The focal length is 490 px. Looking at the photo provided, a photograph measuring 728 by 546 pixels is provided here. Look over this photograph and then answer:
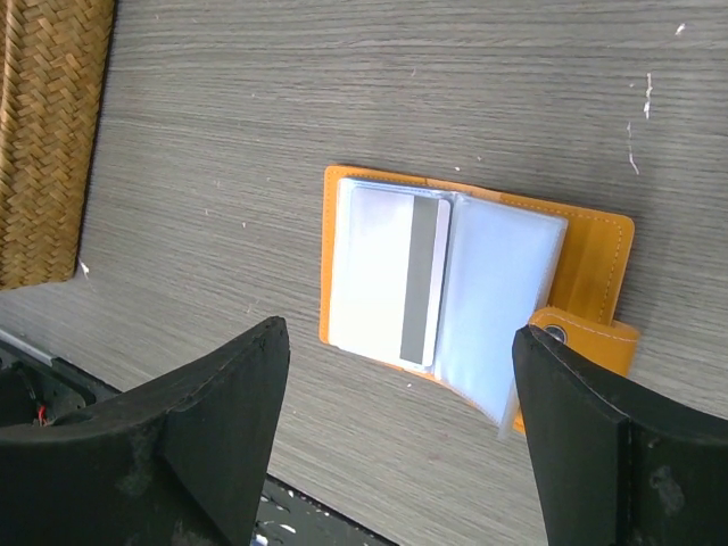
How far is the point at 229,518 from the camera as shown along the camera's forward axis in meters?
0.10

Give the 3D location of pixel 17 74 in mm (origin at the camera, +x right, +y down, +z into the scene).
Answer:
(-215, -124, 327)

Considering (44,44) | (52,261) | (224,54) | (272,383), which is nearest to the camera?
(272,383)

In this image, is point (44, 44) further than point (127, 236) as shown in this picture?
No

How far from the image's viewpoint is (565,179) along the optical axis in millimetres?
206

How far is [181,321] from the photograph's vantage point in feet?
1.23

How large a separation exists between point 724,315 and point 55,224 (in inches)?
17.39

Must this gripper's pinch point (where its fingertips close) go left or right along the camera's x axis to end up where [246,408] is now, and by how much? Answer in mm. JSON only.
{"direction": "left", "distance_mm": 37}

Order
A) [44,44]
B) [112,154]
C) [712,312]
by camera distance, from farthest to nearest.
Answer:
1. [112,154]
2. [44,44]
3. [712,312]

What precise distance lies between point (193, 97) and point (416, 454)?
0.26m

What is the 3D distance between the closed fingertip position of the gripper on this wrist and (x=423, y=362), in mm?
101

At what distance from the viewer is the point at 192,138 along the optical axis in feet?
1.09

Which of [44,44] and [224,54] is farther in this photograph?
[44,44]

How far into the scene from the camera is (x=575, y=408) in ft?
0.30

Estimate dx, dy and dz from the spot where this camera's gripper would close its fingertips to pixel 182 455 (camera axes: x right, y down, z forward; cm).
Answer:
(-4.0, 1.2, -6.7)

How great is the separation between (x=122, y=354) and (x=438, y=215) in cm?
32.4

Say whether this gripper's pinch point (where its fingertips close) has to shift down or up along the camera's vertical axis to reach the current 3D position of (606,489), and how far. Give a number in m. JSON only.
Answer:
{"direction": "down", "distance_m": 0.018}

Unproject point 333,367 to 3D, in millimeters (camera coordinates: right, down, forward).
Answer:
(-18, 58, 301)

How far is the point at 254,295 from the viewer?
32.8 cm

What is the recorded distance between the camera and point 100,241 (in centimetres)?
41.4

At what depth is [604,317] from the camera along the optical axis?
191 mm

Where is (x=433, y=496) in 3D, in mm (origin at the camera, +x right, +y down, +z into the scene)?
(40, 128, 277)

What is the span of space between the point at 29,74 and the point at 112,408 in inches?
13.25

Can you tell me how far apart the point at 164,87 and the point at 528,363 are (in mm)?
312

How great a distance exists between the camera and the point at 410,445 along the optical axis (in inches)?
11.03

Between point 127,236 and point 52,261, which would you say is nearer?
point 127,236

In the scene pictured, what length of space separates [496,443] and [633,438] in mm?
195
